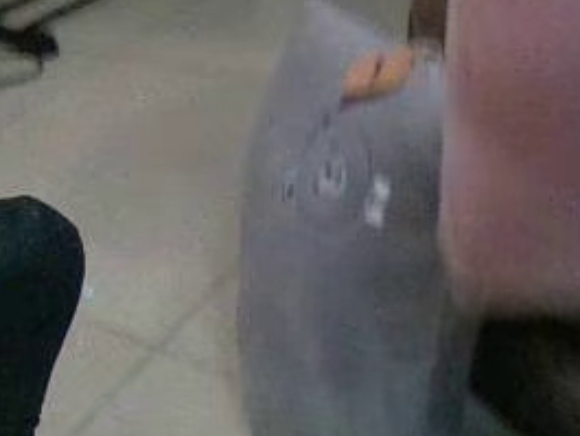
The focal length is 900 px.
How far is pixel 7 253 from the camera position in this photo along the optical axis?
8.3 centimetres

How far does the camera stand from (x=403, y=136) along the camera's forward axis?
0.54 meters

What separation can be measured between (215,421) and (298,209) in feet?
1.07

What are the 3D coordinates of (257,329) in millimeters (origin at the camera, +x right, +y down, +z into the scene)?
(-24, 84, 675)

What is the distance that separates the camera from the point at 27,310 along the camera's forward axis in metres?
0.08

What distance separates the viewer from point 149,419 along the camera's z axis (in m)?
0.86

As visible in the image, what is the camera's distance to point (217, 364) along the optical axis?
2.981 ft

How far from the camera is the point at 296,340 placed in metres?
0.63

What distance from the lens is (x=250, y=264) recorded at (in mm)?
673

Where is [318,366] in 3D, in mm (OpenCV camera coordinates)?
(20, 102, 620)

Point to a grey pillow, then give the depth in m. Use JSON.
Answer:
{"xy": [346, 294], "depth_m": 0.581}

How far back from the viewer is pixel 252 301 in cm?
67.5
